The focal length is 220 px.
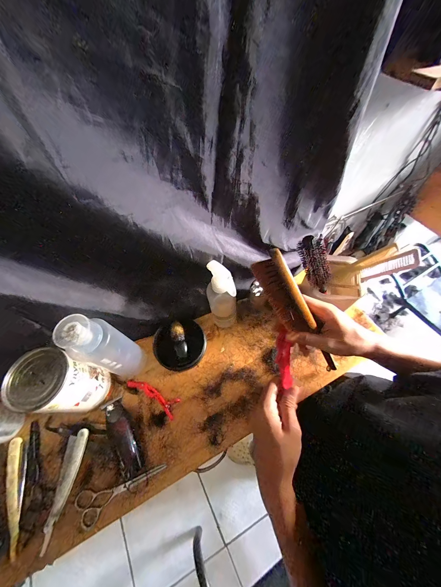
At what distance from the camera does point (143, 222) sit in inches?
9.32

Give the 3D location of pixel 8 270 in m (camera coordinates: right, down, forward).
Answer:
(-0.220, -0.023, 0.226)

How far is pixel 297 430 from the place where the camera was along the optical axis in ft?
0.94

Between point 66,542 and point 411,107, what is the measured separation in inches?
38.32

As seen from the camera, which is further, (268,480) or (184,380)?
(184,380)

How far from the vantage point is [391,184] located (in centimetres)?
65.7

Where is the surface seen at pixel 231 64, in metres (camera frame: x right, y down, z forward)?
(0.010, -0.202, 0.191)

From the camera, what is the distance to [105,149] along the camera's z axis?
0.19m

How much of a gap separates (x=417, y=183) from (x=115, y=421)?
1029mm

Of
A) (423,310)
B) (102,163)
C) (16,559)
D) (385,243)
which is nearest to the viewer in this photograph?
(102,163)

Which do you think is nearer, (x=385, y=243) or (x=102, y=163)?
(x=102, y=163)

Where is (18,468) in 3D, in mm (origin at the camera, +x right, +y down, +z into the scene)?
(-339, 293, 364)

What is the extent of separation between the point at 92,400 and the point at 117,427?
67 millimetres

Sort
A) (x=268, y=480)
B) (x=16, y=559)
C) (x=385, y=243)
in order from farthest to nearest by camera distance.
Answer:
(x=385, y=243)
(x=16, y=559)
(x=268, y=480)

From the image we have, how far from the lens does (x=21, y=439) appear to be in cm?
38.1

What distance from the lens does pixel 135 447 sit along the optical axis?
0.36 meters

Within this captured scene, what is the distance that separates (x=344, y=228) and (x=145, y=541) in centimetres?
153.5

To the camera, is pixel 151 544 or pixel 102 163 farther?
pixel 151 544

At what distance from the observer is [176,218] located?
0.27 meters

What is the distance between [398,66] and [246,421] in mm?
610

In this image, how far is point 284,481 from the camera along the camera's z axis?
0.876ft

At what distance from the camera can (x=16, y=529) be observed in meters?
0.32

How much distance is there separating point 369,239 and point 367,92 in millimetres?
734
